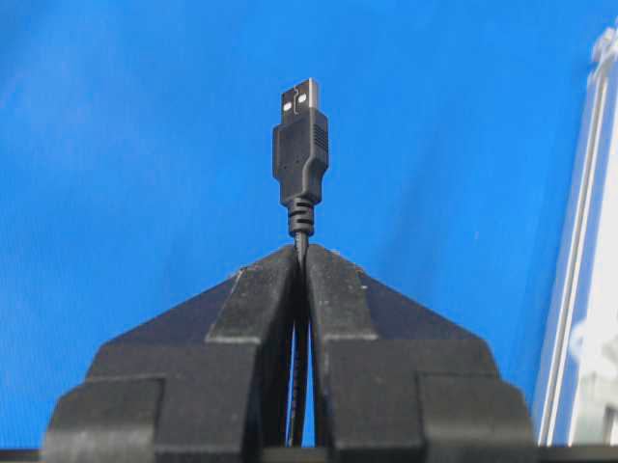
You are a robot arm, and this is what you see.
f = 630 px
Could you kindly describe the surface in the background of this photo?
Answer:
The background is a plain, smooth blue surface.
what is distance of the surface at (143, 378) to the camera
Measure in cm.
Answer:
around 8.1 cm
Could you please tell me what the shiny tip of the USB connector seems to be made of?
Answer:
Silver-coloured metal
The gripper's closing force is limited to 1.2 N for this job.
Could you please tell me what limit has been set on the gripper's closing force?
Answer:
1.2 N
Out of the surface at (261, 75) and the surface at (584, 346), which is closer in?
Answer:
the surface at (584, 346)
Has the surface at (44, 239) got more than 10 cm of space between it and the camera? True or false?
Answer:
true
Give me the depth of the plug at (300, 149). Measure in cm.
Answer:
around 14.9 cm
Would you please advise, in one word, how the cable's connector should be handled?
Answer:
Gently
